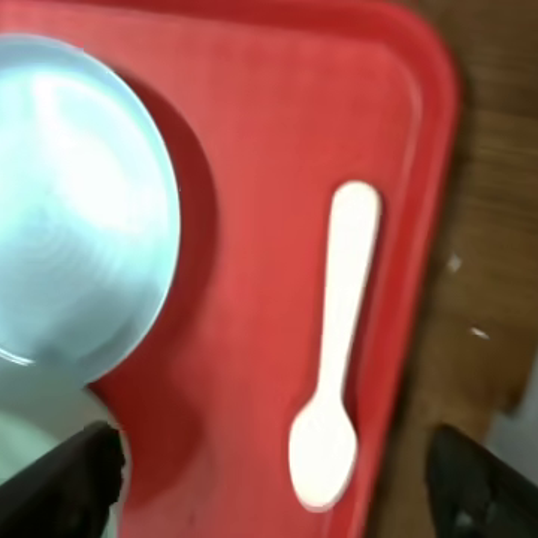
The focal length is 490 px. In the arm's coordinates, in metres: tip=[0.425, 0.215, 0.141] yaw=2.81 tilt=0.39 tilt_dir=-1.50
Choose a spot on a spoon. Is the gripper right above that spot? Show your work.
Spoon: at (323, 440)
Where the gripper would land: (319, 318)
Gap right in the image: about 0.003 m
Gap up in the image: about -0.059 m
Image right, in the arm's axes = (cos(yaw), sin(yaw)) = (cos(2.81), sin(2.81)) = (-0.946, 0.326)
Image up, in the arm's axes = (-sin(yaw), cos(yaw)) = (-0.326, -0.946)
Move = gap right * image right + gap up * image up = 0.003 * (-0.946, 0.326) + (-0.059) * (-0.326, -0.946) = (0.016, 0.057) m
Goal = tip + move = (0.425, 0.215) + (0.016, 0.057) = (0.441, 0.272) m
Length of the move = sqrt(0.016^2 + 0.057^2) = 0.059 m
Lined up (within 0.02 m)? 0.059 >= 0.02, so no
